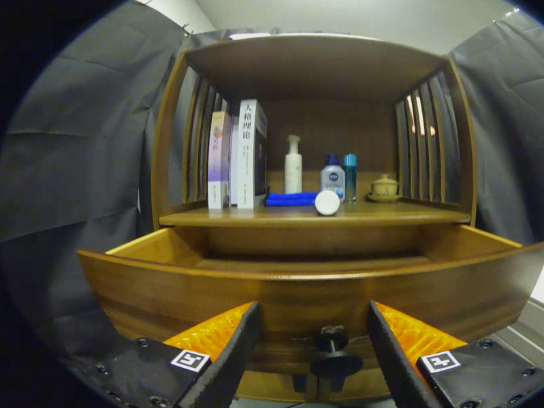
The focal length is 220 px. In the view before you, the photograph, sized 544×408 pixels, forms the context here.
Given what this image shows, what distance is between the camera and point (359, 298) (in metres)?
0.13

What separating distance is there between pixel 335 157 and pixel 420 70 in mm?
345

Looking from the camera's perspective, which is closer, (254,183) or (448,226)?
(448,226)

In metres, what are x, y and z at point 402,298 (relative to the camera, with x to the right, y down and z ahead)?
(0.089, 0.077, 0.124)

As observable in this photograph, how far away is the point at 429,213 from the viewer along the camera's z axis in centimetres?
30.6

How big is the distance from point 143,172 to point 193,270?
2.893 ft

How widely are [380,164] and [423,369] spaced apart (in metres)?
0.67

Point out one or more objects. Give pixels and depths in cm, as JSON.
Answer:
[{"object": "blue cloth", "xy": [291, 199], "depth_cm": 48.7}, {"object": "countertop", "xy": [396, 214], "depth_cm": 30.7}, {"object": "small lidded cup", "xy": [385, 187], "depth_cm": 50.9}, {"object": "white pump bottle", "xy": [293, 165], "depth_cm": 54.3}, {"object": "slim blue bottle", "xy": [350, 176], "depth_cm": 53.6}]

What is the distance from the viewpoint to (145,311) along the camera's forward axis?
16.2 cm

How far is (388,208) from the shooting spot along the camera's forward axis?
38.8cm

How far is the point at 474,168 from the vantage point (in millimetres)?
258

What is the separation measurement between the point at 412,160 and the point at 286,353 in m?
0.58

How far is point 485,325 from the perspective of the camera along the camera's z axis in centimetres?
11.0

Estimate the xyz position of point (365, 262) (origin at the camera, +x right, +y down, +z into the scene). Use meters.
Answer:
(0.184, 0.134, 0.402)

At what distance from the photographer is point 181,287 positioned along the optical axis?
150 millimetres

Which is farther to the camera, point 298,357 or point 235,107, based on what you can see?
point 235,107

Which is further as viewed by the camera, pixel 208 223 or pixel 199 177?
pixel 199 177

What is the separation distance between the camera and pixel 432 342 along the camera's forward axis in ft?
0.21
